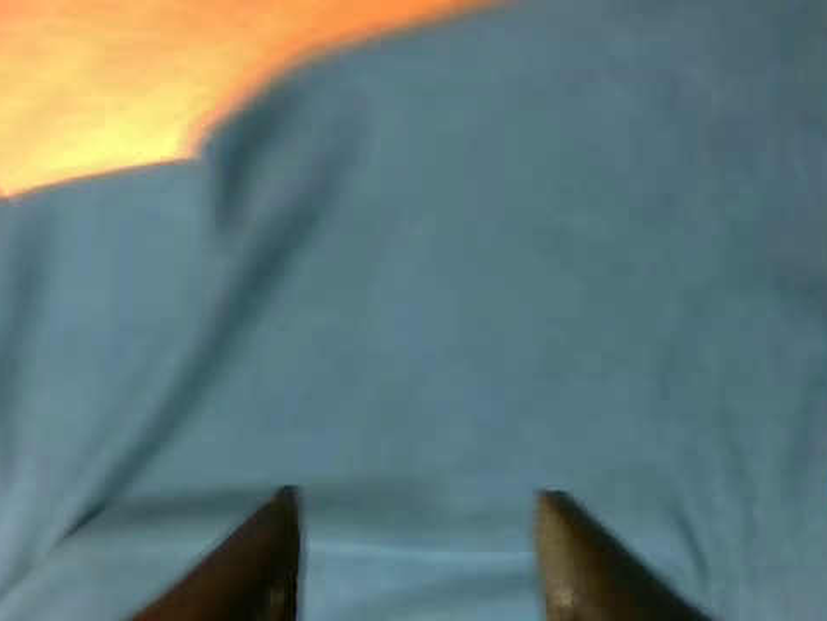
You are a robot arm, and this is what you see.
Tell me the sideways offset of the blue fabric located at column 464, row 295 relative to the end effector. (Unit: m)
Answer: Right by 0.012 meters.
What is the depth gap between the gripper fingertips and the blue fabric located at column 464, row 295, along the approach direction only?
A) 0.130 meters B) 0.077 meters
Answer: A) 0.130 meters
